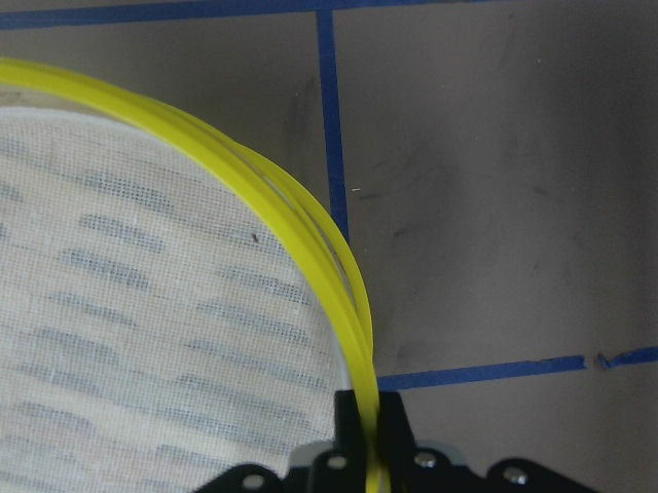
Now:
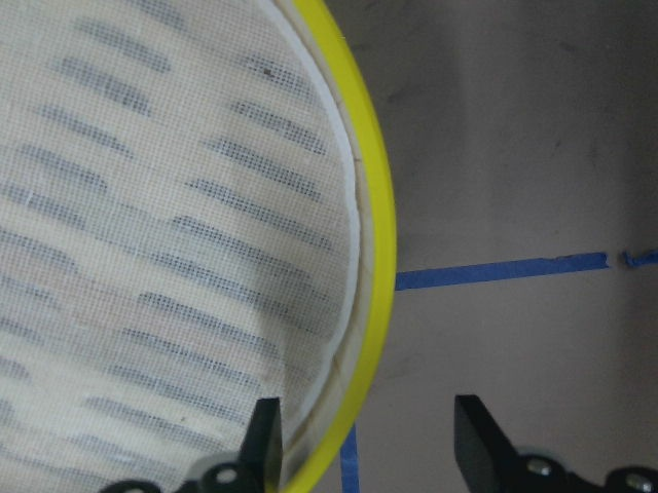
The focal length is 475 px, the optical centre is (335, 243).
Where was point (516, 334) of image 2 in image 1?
[508, 426]
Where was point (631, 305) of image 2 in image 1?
[609, 400]
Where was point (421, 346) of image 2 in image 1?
[426, 437]
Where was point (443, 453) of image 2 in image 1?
out of view
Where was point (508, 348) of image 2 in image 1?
[502, 439]
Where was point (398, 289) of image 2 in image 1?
[405, 388]
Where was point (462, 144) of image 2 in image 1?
[455, 268]
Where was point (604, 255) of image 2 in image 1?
[581, 357]
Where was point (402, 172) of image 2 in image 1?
[407, 291]
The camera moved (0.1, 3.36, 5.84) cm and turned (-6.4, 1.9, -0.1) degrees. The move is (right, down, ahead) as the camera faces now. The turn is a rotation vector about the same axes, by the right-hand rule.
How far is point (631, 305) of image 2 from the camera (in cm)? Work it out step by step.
Match in image 1: (609, 400)
Lens distortion: small
Without the rotation = (609, 400) rotated by (6.4, -1.9, 0.1) degrees = (581, 341)
Parallax in x = 581 - 631 = -50 px
Pixels from centre = 581 - 335 = 246 px
Depth = (focal length · move right - pixels from centre · move ahead) / parallax = (475 · 0.1 - 246 · 5.84) / (-50) = (47.5 - 1436.64) / (-50) = -1389.14 / (-50) = 27.8 cm
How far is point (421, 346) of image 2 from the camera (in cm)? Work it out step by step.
Match in image 1: (426, 437)
Lens distortion: small
Without the rotation = (426, 437) rotated by (6.4, -1.9, 0.1) degrees = (406, 377)
Parallax in y = 377 - 346 = 31 px
Pixels from centre = 377 - 243 = 134 px
Depth = (focal length · move down - pixels from centre · move ahead) / parallax = (475 · 3.36 - 134 · 5.84) / 31 = (1596 - 782.56) / 31 = 813.44 / 31 = 26.2 cm
